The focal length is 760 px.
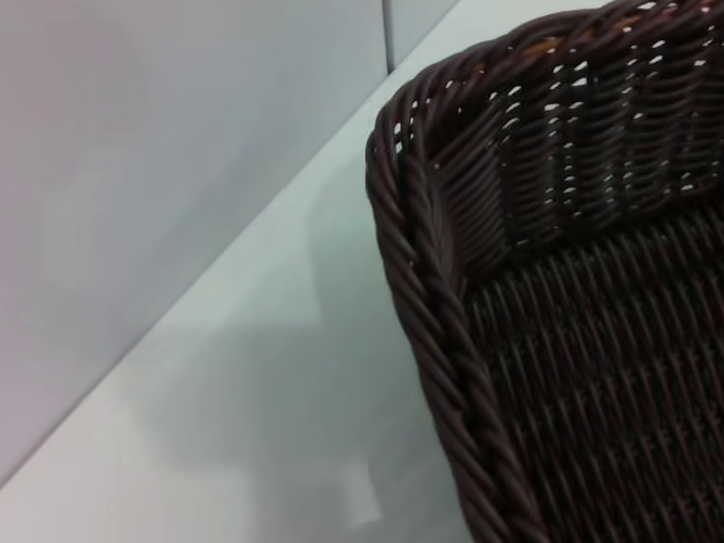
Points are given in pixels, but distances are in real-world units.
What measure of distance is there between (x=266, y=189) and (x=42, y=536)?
0.158 metres

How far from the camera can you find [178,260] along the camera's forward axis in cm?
30.1

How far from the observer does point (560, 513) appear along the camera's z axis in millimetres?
282

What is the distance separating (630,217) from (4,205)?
0.782ft

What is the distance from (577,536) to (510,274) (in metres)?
0.104

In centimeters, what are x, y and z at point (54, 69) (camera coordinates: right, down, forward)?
(-8.1, -5.3, 20.3)

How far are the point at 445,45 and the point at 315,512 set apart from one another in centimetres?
22.0

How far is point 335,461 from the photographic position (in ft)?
0.947

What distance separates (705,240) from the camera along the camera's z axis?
1.050 ft

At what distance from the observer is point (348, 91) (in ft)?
1.103

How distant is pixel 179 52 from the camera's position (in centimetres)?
23.8

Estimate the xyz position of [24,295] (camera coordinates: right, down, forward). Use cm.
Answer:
(-10.6, 0.8, 24.3)

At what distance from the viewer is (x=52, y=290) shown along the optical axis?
25.1 cm

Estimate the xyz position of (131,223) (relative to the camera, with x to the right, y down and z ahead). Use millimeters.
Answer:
(-80, -17, 265)

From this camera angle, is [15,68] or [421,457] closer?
[15,68]

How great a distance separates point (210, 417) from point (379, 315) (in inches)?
3.06

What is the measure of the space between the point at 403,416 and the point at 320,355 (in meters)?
0.041

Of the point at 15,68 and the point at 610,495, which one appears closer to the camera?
the point at 15,68

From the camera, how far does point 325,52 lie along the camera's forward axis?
1.000 feet

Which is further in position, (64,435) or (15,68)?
(64,435)

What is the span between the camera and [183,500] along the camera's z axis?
286 mm
